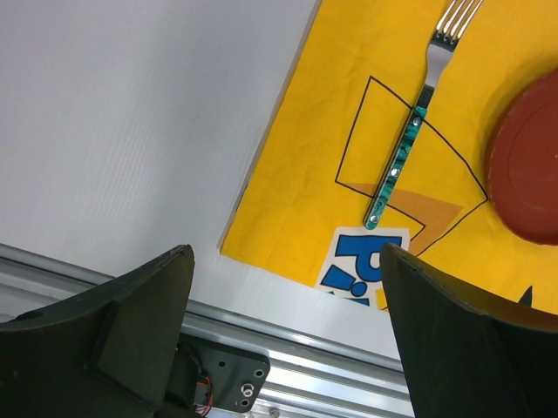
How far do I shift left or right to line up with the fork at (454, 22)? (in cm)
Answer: It comes to 13.6 cm to the right.
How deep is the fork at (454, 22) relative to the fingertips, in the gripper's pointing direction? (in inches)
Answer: 8.4 in ahead.
